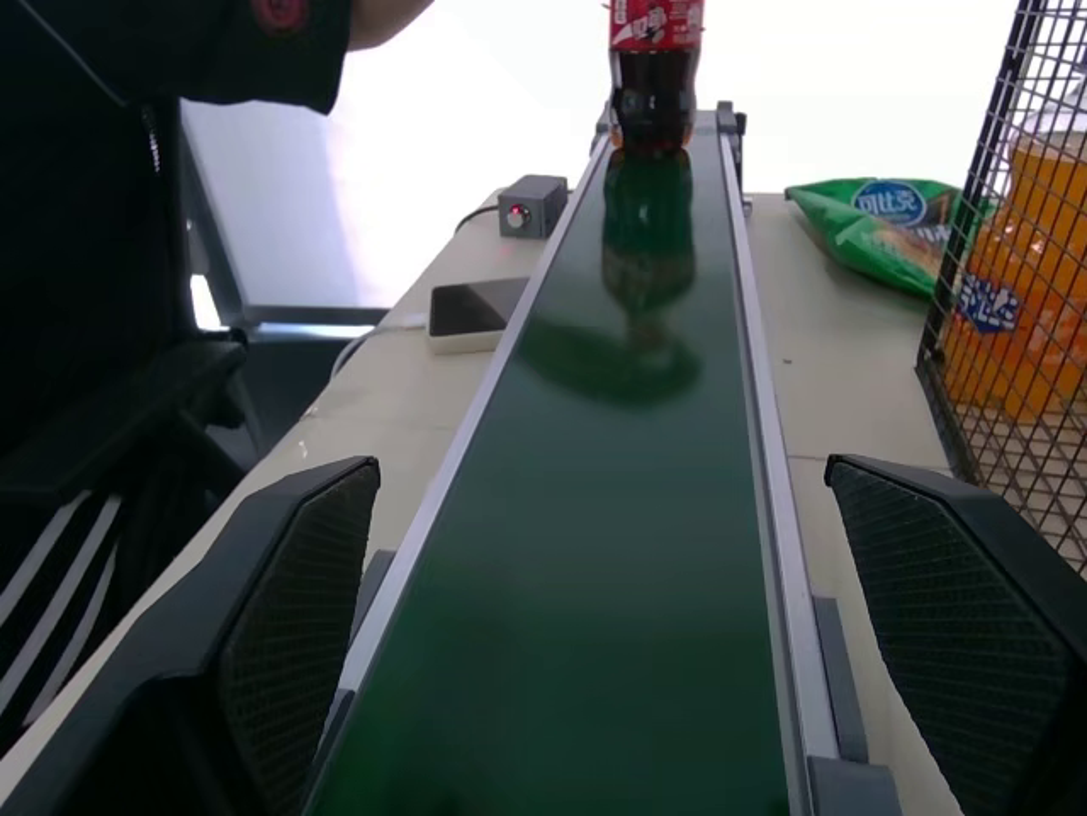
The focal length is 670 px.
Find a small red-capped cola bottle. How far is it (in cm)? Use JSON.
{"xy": [654, 33], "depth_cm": 39.8}
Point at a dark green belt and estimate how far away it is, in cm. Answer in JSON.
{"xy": [571, 663], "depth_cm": 14.2}
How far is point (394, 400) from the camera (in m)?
0.397
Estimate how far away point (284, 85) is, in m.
0.532
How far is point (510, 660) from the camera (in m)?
0.144
